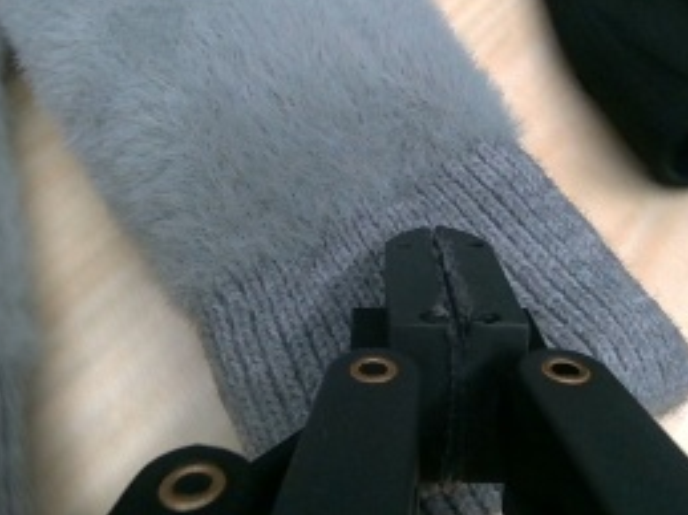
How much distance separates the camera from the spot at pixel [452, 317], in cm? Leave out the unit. 8.1
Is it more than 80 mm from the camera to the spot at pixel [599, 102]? yes
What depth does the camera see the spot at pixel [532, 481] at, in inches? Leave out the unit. 2.7
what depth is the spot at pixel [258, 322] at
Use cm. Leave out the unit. 10.1
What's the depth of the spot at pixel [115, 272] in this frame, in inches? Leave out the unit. 5.3
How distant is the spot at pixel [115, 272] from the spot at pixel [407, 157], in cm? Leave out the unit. 7.1
